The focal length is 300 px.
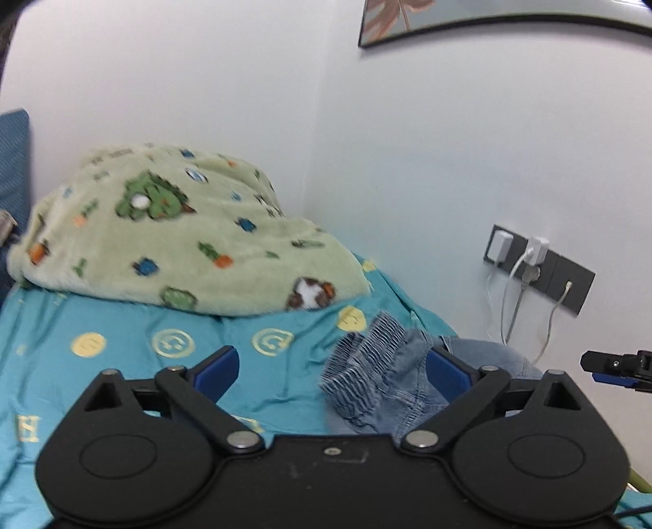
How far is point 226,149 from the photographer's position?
1058 mm

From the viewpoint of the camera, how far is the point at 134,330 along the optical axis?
427 mm

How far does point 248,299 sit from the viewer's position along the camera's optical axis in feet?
1.830

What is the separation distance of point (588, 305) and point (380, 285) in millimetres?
522

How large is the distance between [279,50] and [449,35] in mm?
728

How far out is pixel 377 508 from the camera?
0.135 feet

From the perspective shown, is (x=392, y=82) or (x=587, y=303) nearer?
(x=587, y=303)

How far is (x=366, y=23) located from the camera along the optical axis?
0.764m

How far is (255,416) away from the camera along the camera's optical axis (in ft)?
1.189

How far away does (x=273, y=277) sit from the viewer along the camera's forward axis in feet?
1.935

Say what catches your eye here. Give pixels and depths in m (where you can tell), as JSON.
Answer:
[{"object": "bed", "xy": [122, 366]}, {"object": "jeans", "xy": [383, 387], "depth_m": 0.333}]

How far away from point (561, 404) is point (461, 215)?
0.625 meters

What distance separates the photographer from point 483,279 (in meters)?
0.592

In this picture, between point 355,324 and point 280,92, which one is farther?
point 280,92

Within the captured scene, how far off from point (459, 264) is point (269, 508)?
681 mm

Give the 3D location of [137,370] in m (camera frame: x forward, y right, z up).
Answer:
(0.354, -0.281, -0.130)

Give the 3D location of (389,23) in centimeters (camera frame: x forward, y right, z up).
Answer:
(67.7, 17.2, 79.1)

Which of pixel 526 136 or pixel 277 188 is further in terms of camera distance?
pixel 277 188
